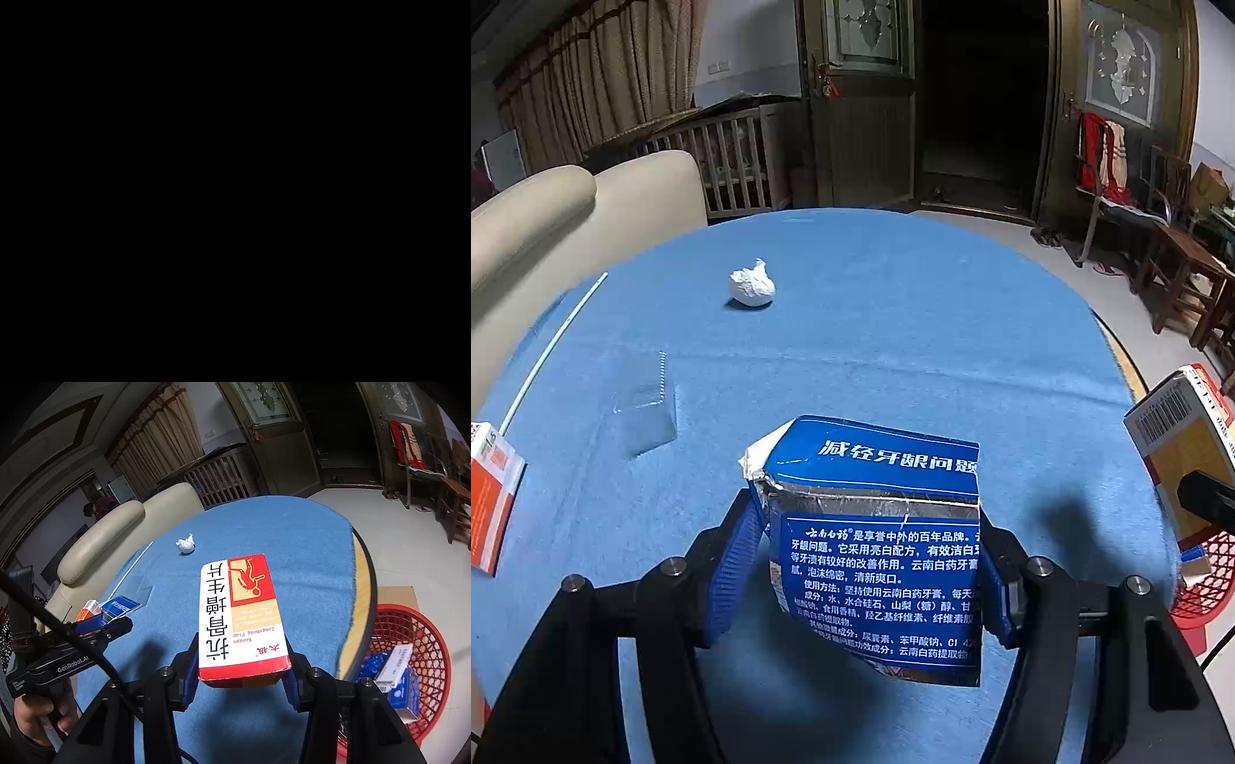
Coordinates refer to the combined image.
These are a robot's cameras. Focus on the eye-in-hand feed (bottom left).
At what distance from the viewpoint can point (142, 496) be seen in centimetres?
350.2

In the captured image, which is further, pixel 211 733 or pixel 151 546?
pixel 151 546

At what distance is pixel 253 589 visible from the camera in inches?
4.33

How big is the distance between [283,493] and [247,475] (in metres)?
0.48

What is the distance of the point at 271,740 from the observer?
5.25 inches

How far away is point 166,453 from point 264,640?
11.991 ft

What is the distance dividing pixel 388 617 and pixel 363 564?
10.2 centimetres

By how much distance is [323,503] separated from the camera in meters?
1.70

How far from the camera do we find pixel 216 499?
2.19 metres

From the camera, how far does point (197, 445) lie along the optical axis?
2162mm

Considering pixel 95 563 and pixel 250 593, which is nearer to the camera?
pixel 250 593

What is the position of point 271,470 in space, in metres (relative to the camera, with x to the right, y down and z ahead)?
(0.345, -1.233, 1.566)

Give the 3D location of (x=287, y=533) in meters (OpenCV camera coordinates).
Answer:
(0.109, -0.122, 0.375)

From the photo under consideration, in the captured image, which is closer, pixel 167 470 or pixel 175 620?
pixel 175 620

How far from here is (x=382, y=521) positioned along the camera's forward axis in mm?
1154

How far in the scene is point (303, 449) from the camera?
1553 mm

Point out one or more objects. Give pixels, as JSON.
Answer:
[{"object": "red mesh basket", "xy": [412, 617]}]

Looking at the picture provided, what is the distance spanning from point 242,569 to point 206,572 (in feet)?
0.09
